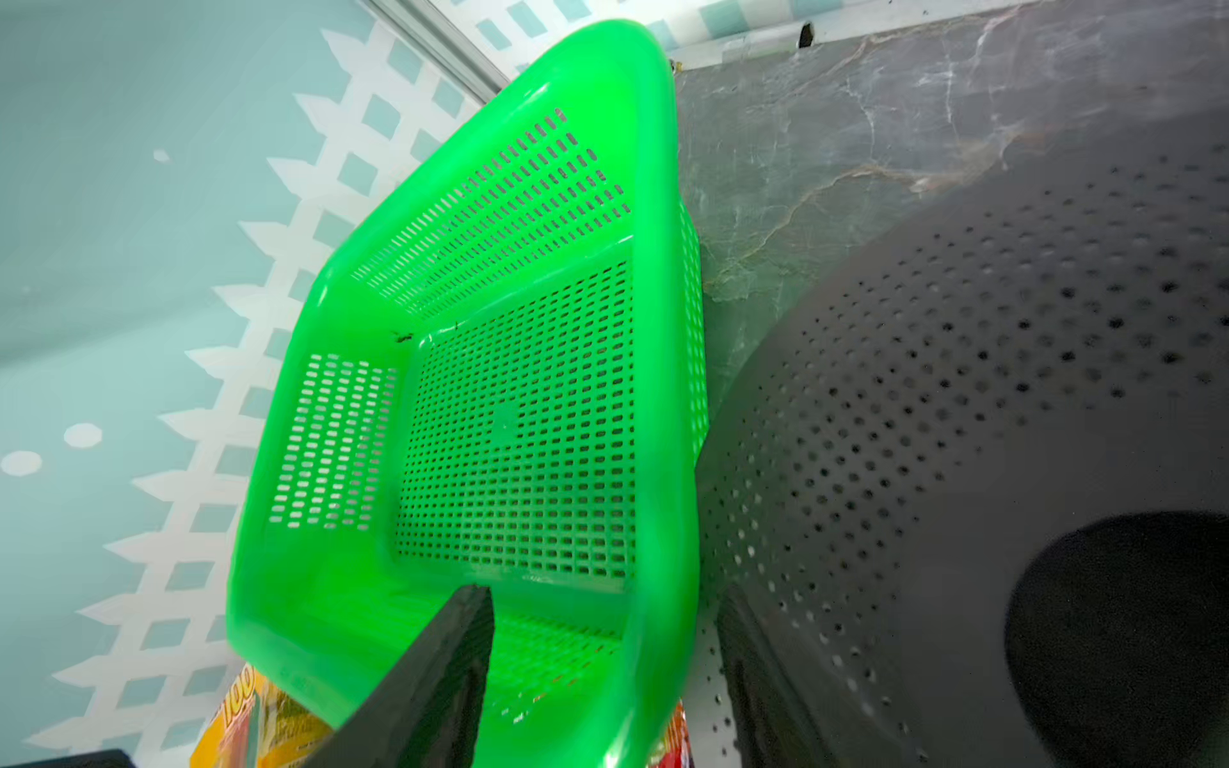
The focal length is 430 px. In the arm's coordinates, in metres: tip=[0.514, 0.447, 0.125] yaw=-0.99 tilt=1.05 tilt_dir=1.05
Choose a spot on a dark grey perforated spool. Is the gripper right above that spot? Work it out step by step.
Dark grey perforated spool: pixel (983, 395)
Going straight down, the gripper lands at: (646, 615)
Error right in the picture: about 0.076 m
Error up in the picture: about 0.043 m
Picture right, in the arm's axes = (cos(yaw), sin(yaw)) = (cos(-0.99), sin(-0.99)) = (0.549, -0.836)
Picture up, in the arm's axes = (-sin(yaw), cos(yaw)) = (0.836, 0.549)
Move = error right * picture right + error up * picture up = 0.076 * (0.549, -0.836) + 0.043 * (0.836, 0.549) = (0.078, -0.040) m
Goal = tip + move = (0.514, 0.447) + (0.078, -0.040) = (0.592, 0.407) m
Length of the move = sqrt(0.078^2 + (-0.040)^2) = 0.088 m
Lined up (within 0.02 m)? 0.088 >= 0.02, so no
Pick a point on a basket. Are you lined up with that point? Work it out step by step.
Basket: pixel (488, 417)
Going straight down, the gripper lands at: (646, 615)
Error right in the picture: about -0.194 m
Error up in the picture: about 0.111 m
Picture right, in the arm's axes = (cos(yaw), sin(yaw)) = (cos(-0.99), sin(-0.99)) = (0.549, -0.836)
Picture up, in the arm's axes = (-sin(yaw), cos(yaw)) = (0.836, 0.549)
Move = error right * picture right + error up * picture up = -0.194 * (0.549, -0.836) + 0.111 * (0.836, 0.549) = (-0.014, 0.223) m
Goal = tip + move = (0.514, 0.447) + (-0.014, 0.223) = (0.500, 0.670) m
Length of the move = sqrt((-0.014)^2 + 0.223^2) = 0.223 m
Lined up (within 0.02 m)? 0.223 >= 0.02, so no
